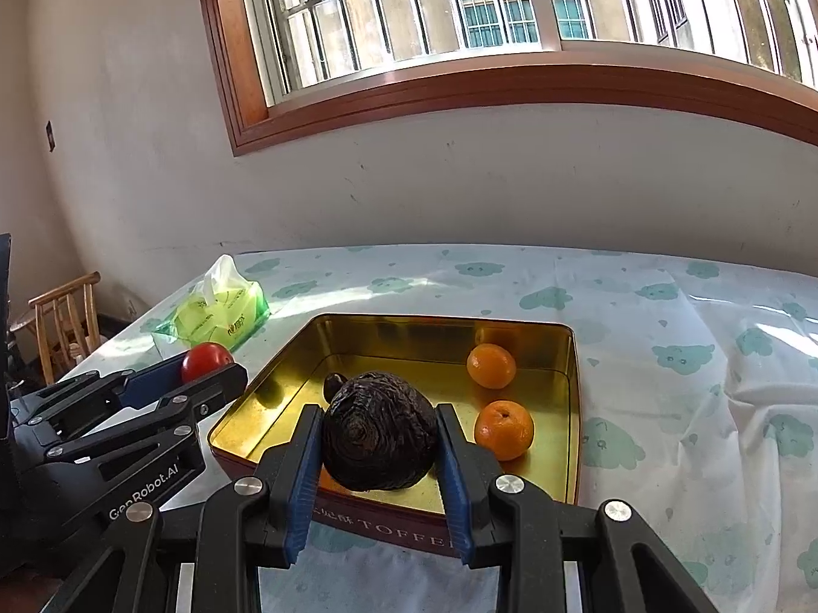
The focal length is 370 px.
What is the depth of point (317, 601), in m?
0.166
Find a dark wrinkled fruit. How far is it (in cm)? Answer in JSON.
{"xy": [379, 433], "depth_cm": 10.2}
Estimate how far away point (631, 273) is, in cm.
40.4
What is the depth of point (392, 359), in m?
0.353
